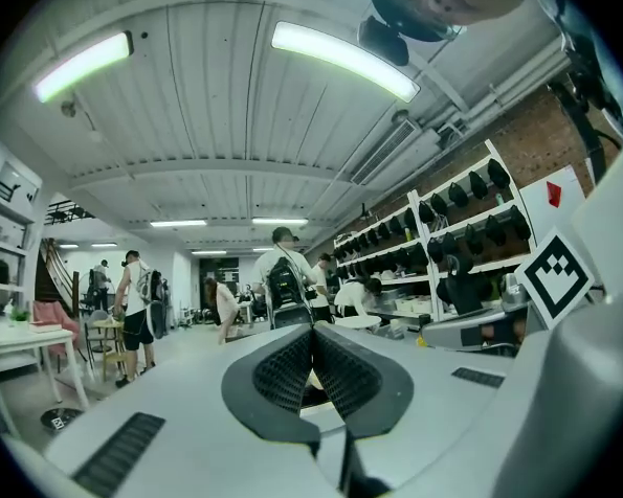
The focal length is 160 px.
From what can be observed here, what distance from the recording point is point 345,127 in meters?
1.81

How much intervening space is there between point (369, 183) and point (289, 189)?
1.59 metres

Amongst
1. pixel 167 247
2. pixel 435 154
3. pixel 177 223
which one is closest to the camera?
pixel 435 154

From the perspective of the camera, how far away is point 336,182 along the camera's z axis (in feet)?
8.83

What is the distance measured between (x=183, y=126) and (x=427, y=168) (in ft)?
11.82

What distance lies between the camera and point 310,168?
8.206 ft

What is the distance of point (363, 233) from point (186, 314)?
6.05m

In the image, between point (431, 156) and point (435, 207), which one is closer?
point (435, 207)

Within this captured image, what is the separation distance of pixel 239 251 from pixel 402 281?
477.4 centimetres

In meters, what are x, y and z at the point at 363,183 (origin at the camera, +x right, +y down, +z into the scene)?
(0.957, -1.197, 2.694)

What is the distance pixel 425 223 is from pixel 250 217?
3.95 m

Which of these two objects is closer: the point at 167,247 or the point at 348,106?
the point at 348,106

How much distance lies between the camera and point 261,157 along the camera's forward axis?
2.19 m

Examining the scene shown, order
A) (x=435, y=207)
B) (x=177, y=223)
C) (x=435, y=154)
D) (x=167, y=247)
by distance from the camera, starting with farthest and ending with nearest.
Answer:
(x=167, y=247)
(x=177, y=223)
(x=435, y=154)
(x=435, y=207)

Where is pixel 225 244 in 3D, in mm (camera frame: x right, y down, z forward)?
(-2838, -153, 4856)

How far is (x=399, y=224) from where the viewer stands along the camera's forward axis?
1.93 m

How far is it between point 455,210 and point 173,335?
6.73 meters

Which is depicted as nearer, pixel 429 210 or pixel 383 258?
pixel 429 210

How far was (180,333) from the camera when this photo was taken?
3.49 m

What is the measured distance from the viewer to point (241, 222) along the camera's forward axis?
13.427 feet

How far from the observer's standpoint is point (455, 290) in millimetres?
897

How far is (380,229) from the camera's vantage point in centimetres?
218.9

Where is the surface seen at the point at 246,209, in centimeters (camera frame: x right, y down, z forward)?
(-161.2, -97.7, 370.5)
